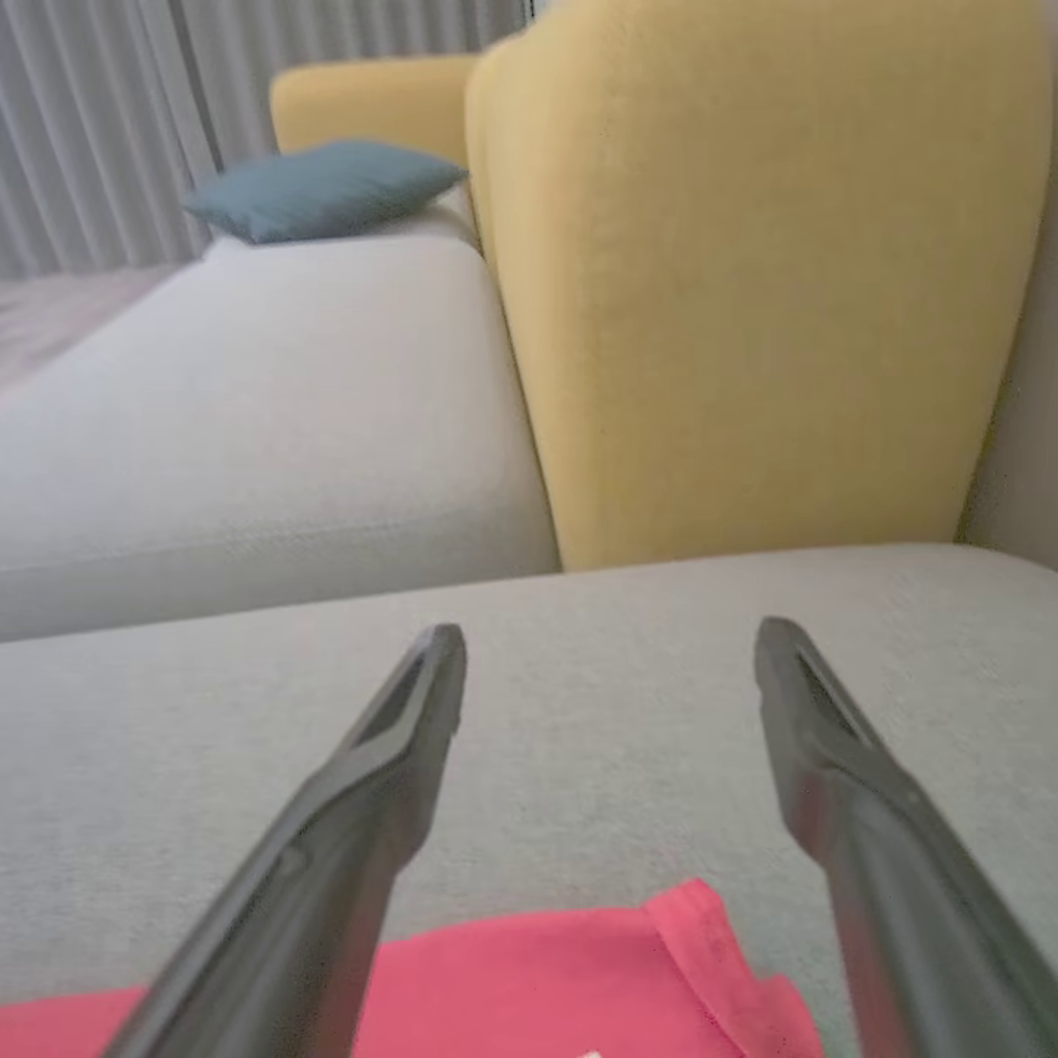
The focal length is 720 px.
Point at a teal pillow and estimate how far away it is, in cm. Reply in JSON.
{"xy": [322, 193], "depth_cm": 140.4}
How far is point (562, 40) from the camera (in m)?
0.41
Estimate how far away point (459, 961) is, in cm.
20.4
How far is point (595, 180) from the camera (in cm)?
39.2
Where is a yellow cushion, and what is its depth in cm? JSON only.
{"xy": [758, 163], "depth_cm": 38.0}
